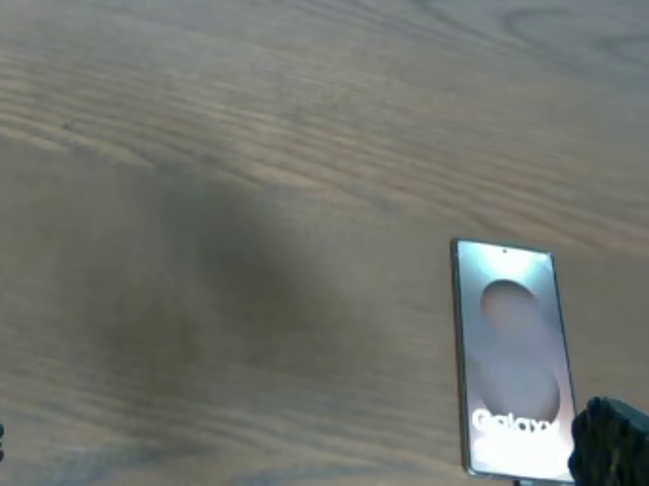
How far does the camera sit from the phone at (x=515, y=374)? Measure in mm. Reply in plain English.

In camera coordinates, the phone at (x=515, y=374) has a depth of 404 mm.

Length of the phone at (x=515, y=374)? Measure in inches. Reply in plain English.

At its longest, the phone at (x=515, y=374) measures roughly 6.2 in.

